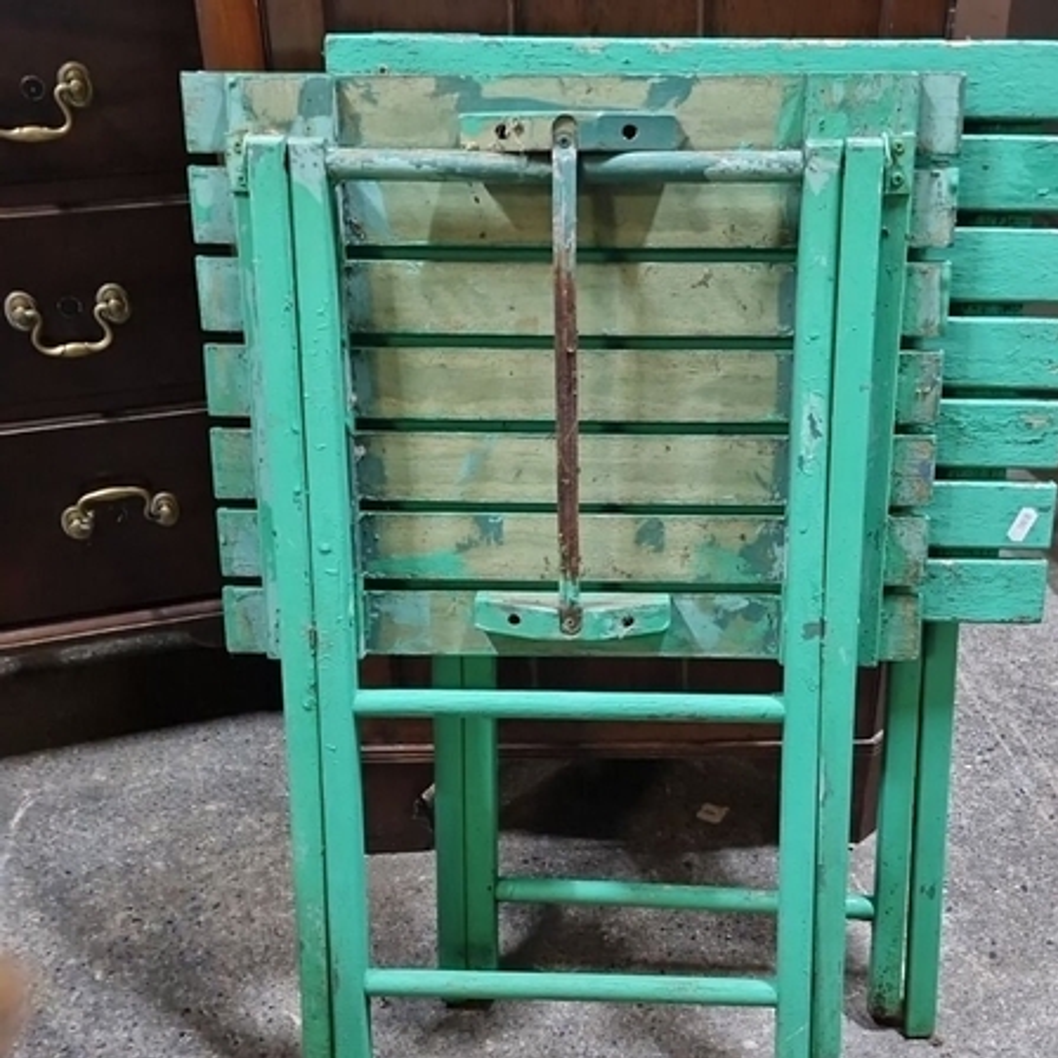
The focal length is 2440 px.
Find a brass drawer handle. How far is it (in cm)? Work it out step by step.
Location: (90, 499)
Endpoints: (62, 518), (178, 501)
Size in pixels = sqrt((178 - 62)**2 + (518 - 501)**2) = 117 px
Real size ~ 11.0 cm
Distance from the camera = focal length * real size / size in pixels = 2440 * 11.0 / 117 = 229.4 cm
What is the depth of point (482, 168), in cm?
160.4
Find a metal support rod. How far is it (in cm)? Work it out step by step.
Location: (567, 369)
Endpoints: (563, 119), (567, 634)
Size in pixels = sqrt((567 - 563)**2 + (634 - 119)**2) = 515 px
Real size ~ 34.0 cm
Distance from the camera = focal length * real size / size in pixels = 2440 * 34.0 / 515 = 161.1 cm
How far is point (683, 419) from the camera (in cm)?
170.5
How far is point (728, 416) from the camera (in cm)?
170.4
